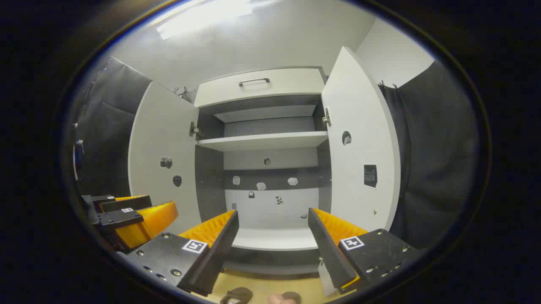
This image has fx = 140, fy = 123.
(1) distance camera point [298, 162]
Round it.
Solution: 69 cm
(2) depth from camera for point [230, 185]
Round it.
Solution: 71 cm
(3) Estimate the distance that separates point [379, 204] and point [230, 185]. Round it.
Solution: 69 cm
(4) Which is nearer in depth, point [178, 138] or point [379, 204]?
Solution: point [379, 204]
